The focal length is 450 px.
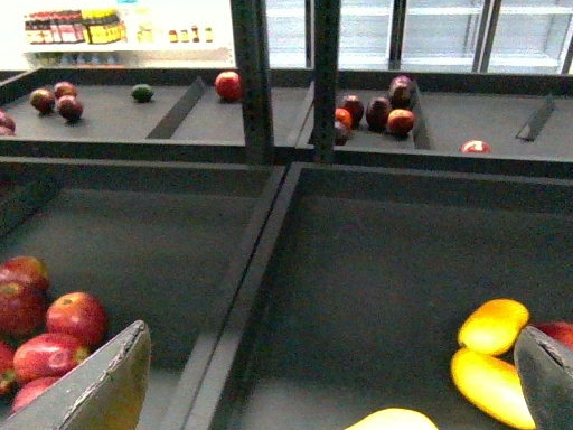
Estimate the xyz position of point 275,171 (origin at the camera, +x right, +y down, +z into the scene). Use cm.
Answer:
(-2.1, -8.7, 91.8)

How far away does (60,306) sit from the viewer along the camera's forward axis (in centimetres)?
59.5

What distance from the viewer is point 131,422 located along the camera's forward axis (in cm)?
8.8

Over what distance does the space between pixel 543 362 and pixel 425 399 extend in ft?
1.613

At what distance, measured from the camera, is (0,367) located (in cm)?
52.7

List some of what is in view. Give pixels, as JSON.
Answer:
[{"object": "avocado", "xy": [142, 93]}]

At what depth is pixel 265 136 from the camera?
2.888 feet

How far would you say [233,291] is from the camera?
1.990 ft

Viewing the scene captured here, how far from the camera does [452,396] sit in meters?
0.525

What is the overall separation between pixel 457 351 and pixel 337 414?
19.7 centimetres

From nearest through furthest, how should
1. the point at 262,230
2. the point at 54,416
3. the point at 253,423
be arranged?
the point at 54,416 < the point at 253,423 < the point at 262,230

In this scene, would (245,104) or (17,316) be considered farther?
(245,104)

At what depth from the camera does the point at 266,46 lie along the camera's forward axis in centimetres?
82.7

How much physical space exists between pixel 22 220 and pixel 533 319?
0.967m

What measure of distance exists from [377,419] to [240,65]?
640 millimetres

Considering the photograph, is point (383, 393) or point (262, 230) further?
point (262, 230)

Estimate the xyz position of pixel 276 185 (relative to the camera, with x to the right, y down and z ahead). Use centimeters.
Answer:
(-1.8, -5.7, 87.5)

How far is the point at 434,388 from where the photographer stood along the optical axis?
0.538 metres
